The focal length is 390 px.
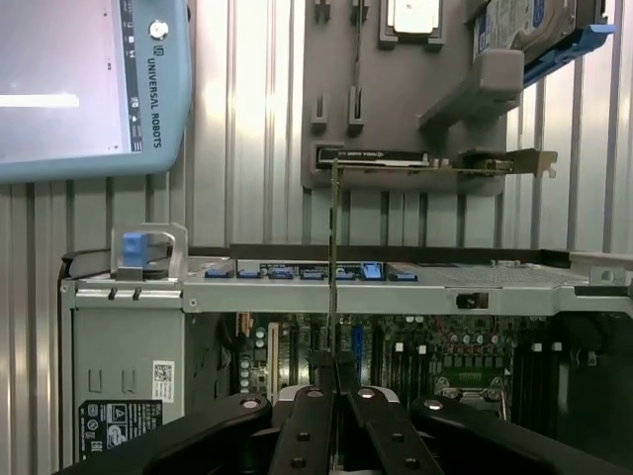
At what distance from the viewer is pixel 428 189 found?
39.7 centimetres

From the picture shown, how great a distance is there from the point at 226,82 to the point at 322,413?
36.6 centimetres

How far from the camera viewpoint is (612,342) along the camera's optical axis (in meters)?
0.323

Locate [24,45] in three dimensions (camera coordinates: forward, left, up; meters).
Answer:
(0.351, 0.265, 0.179)

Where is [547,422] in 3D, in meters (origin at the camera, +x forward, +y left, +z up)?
(0.390, -0.235, -0.182)

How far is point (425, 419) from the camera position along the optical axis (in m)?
0.096

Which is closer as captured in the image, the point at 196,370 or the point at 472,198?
the point at 196,370

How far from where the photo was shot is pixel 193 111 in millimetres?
387

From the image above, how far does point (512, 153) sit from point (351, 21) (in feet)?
0.674

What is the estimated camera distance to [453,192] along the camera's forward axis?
0.399 metres

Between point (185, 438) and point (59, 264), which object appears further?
point (59, 264)

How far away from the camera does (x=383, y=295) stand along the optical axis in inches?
9.08

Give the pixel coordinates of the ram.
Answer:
[335,258]

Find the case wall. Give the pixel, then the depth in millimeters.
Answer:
(396,289), 231 millimeters

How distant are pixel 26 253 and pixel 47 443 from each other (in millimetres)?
198

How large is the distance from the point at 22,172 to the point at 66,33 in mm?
133

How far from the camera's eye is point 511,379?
389mm

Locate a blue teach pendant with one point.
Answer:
(88, 88)

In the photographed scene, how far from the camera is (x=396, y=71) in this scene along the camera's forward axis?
38.8 cm
